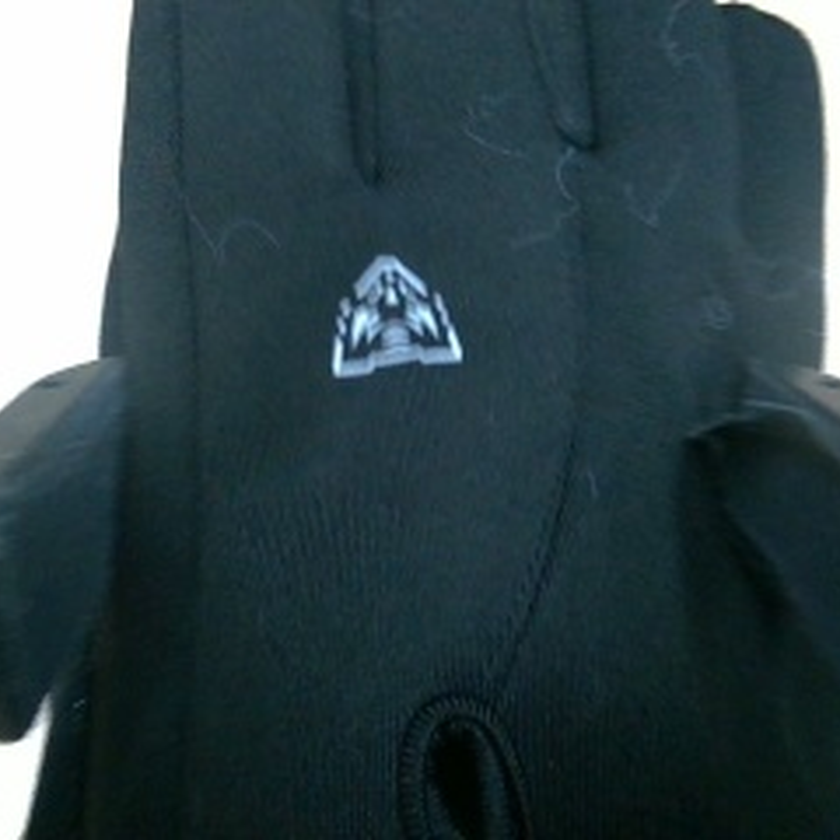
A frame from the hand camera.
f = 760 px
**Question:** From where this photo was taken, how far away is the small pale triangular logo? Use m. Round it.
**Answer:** 0.10 m

